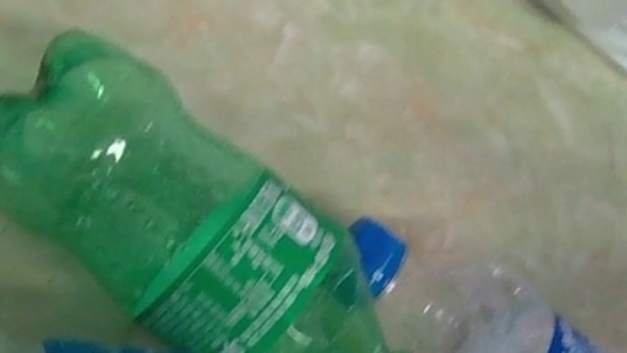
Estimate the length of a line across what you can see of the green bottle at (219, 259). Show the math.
True size ≈ 5.5 cm
Opposite edges: (158, 334), (282, 183)
Apparent size = √((282 - 158)² + (334 - 183)²) = 195 px
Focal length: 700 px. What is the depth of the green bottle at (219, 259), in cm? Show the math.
Depth = focal length · true size / apparent size = 700 · 5.5 / 195 = 19.7 cm
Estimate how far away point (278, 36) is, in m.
0.302
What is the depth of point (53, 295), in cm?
21.8
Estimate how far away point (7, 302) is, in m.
0.211
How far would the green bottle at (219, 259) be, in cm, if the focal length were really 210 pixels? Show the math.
Depth = focal length · true size / apparent size = 210 · 5.5 / 195 = 5.9 cm
